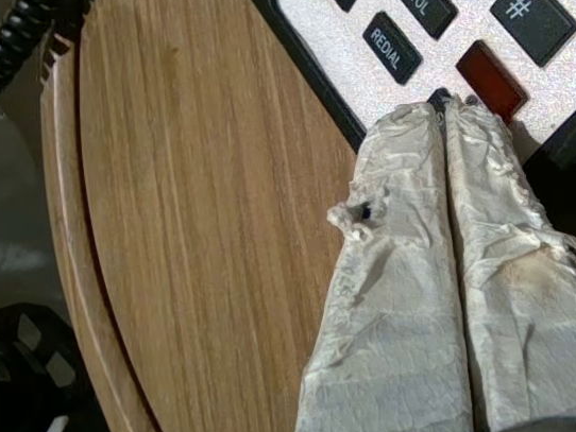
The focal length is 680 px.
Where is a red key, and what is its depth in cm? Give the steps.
Position in the image: (491, 80)
Endpoints: (466, 52), (517, 112)
Size in the image = √((517 − 466)² + (112 − 52)²) = 79 px
Actual size ≈ 1.6 cm
Distance from the camera = focal length × actual size ÷ size in the image = 680 × 1.6 ÷ 79 = 13.8 cm
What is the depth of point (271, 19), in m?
0.172
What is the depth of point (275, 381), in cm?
21.9
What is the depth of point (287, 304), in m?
0.215
